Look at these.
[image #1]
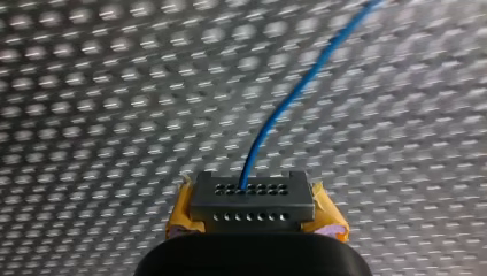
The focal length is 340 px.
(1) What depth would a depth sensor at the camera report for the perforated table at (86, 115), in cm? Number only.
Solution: 25.4
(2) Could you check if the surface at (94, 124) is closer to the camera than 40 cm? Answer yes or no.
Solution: Yes
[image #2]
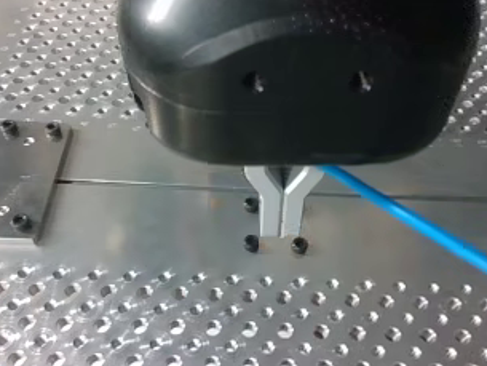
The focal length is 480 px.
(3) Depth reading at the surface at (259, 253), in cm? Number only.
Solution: 29.8
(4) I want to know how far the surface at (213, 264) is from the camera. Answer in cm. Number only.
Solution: 29.0
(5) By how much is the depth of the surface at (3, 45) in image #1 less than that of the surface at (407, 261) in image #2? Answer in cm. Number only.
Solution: 7.1
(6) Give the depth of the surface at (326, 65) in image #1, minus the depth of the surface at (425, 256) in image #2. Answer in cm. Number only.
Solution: -7.7
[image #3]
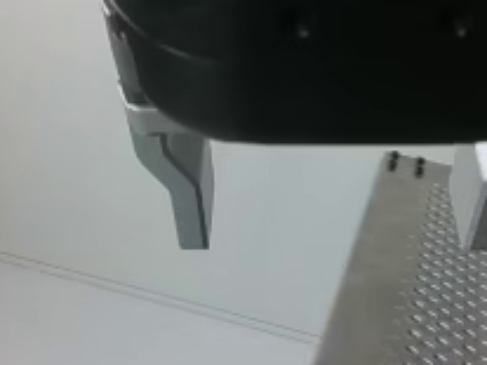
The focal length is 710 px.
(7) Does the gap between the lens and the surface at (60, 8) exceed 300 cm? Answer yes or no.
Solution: No
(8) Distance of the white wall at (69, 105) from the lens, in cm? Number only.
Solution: 149.0
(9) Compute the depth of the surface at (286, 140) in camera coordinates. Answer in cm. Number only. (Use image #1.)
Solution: 25.7
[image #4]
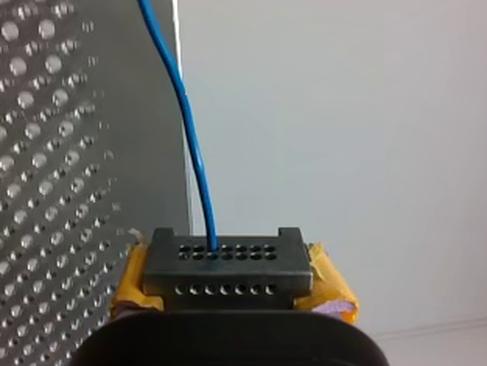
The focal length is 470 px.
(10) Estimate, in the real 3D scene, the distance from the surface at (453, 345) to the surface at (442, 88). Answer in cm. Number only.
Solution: 73.5
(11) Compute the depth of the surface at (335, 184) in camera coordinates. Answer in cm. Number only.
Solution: 113.6
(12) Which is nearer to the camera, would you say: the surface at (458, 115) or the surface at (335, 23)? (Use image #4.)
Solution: surface at (335, 23)
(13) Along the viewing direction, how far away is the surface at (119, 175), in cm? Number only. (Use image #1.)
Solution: 27.9
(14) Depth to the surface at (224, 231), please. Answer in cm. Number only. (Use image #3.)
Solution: 150.4
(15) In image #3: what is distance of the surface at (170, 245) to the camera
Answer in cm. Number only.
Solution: 155.8
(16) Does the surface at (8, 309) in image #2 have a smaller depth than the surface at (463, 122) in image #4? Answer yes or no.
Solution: Yes
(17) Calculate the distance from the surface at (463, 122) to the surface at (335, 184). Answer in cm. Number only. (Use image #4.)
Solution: 32.3
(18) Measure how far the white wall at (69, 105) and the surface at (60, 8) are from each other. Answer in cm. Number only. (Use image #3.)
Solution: 19.4
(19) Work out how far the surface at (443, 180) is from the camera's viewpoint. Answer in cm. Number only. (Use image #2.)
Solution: 34.5
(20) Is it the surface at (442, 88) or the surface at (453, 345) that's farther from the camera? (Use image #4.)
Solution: surface at (453, 345)
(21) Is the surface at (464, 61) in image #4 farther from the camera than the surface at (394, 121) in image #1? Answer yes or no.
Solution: Yes
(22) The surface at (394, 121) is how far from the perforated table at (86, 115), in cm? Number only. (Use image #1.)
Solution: 22.1
